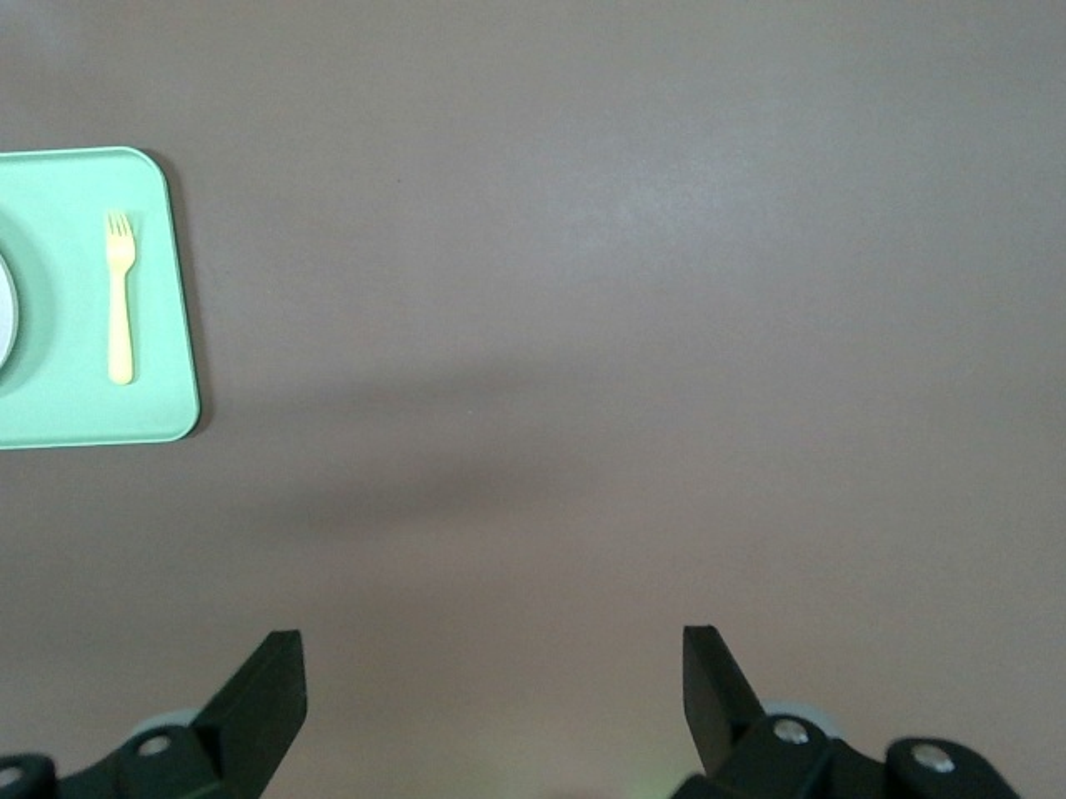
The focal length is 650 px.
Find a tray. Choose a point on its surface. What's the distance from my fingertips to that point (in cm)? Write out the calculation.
Where the fingertips would meet: pixel (494, 636), depth ~ 16.4 cm
Tray: pixel (60, 400), depth ~ 61.0 cm
Ahead = object depth - fingertip depth = 61.0 - 16.4 = 44.6 cm
Right of the fingertips ~ -44.4 cm
Down from the fingertips ~ -6.1 cm
Straight-line distance = sqrt(ahead**2 + right**2 + down**2) = sqrt(44.6**2 + (-44.4)**2 + (-6.1)**2) = 63.2 cm
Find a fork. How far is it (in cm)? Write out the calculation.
Pixel: (117, 225)
Edges: (119, 211), (124, 383)
Apparent size = sqrt((124 - 119)**2 + (383 - 211)**2) = 172 px
Physical size ~ 15.6 cm
Distance = focal length * physical size / apparent size = 650 * 15.6 / 172 = 59.0 cm
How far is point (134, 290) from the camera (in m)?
0.59
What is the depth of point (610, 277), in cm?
57.8
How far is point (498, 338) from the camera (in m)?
0.59
